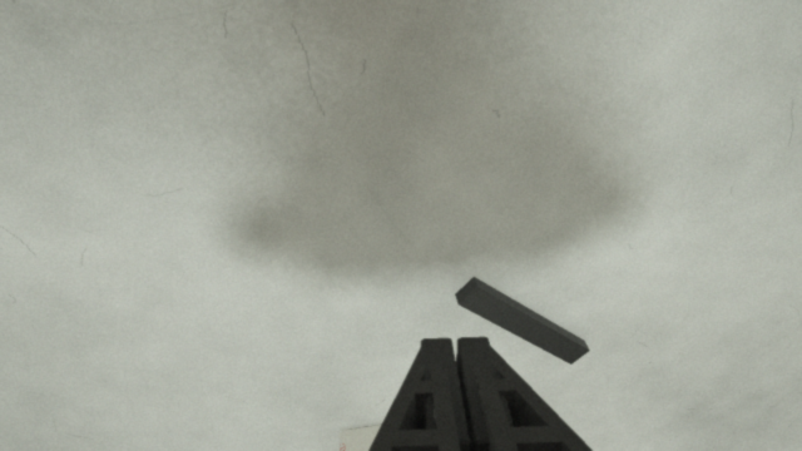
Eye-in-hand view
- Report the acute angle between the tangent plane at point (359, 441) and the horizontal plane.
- About 90 deg
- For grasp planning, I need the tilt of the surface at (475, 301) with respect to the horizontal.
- About 0 deg
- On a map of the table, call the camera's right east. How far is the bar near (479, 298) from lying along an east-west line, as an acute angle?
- About 39 deg
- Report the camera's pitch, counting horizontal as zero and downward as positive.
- About 54 deg
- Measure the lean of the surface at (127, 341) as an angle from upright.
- About 90 deg
